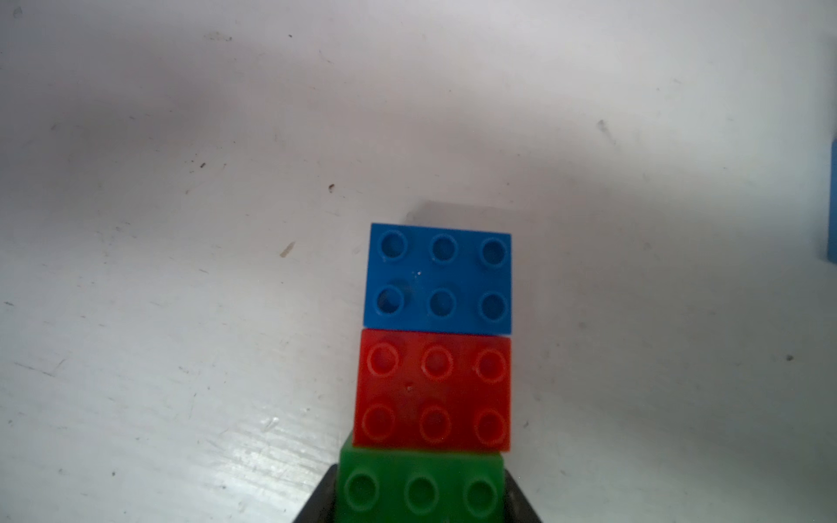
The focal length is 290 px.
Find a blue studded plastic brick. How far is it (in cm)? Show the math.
Position in the image: (439, 278)
Opposite edges: (367, 275), (511, 285)
Apparent size = √((511 − 367)² + (285 − 275)²) = 144 px
Real size ≈ 4.1 cm
Distance = focal length × real size ÷ apparent size = 290 × 4.1 ÷ 144 = 8.3 cm
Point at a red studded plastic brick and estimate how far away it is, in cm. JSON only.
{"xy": [435, 391], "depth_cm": 7.7}
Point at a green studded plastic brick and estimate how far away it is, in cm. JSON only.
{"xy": [421, 496], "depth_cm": 7.1}
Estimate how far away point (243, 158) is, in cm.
11.8
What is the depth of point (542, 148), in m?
0.126
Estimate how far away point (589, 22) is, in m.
0.129
